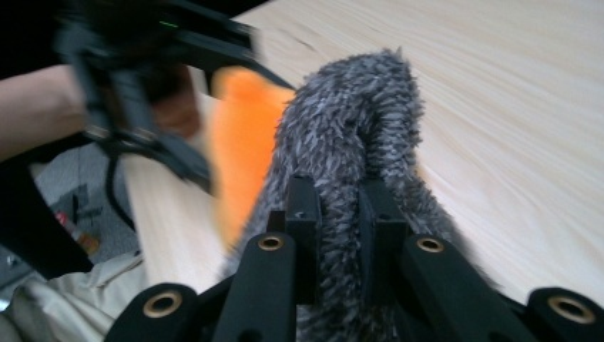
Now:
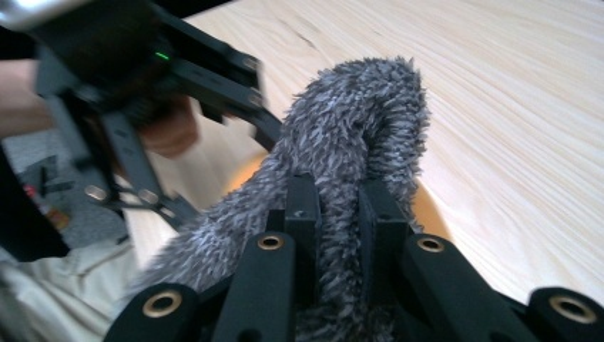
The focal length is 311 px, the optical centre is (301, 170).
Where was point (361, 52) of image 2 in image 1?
[359, 48]
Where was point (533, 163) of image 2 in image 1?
[544, 137]
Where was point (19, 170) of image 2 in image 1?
[52, 200]
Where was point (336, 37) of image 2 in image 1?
[335, 38]
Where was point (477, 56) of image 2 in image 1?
[478, 39]
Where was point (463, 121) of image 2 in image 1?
[467, 104]
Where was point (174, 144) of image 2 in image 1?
moved
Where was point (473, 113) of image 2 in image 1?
[477, 94]
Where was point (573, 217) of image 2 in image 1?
[593, 188]
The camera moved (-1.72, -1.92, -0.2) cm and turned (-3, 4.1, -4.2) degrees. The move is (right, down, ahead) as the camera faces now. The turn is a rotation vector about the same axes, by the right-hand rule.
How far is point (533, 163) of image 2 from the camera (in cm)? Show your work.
Same point in image 1: (544, 137)
Lens distortion: small
Without the rotation = (544, 137) rotated by (3, -4.1, 4.2) degrees = (513, 139)
Parallax in y = 139 - 163 = -24 px
Pixels from centre = 139 - 170 = -31 px
Depth = (focal length · move down - pixels from centre · move ahead) / parallax = (311 · (-1.92) - (-31) · (-0.2)) / (-24) = (-597.12 - 6.2) / (-24) = -603.32 / (-24) = 25.1 cm
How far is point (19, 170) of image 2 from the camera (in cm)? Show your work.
Same point in image 1: (52, 200)
Lens distortion: small
Without the rotation = (52, 200) rotated by (3, -4.1, 4.2) degrees = (13, 165)
Parallax in x = 13 - 19 = -6 px, too small to triangulate
Depth ≈ 128.3 cm
